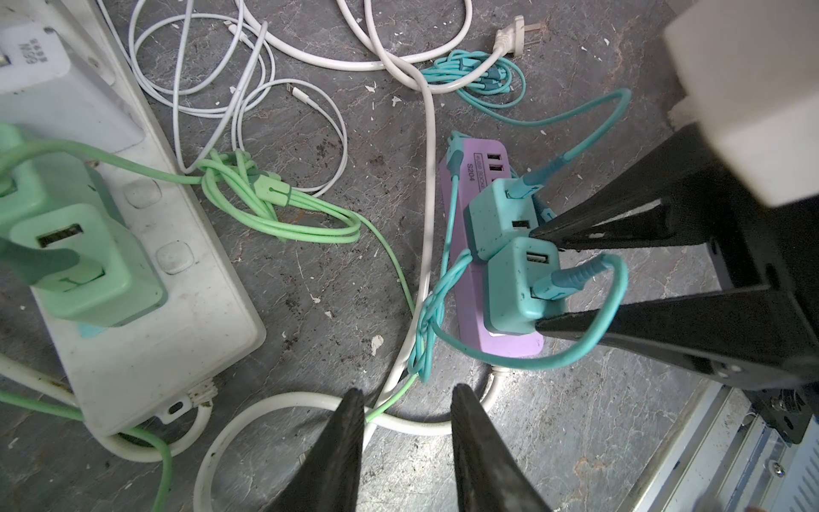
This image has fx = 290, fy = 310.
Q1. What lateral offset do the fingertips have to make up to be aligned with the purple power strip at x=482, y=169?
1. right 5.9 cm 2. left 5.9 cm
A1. 1. right 5.9 cm

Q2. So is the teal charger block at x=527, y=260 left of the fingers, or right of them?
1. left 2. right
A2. 2. right

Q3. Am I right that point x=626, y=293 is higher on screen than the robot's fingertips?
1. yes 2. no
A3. 1. yes

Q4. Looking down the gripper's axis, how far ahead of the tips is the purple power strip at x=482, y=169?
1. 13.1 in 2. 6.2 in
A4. 2. 6.2 in

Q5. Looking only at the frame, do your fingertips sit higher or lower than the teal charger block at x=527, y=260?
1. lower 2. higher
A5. 1. lower

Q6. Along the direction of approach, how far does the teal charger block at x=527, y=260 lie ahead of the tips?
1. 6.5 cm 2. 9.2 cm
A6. 1. 6.5 cm

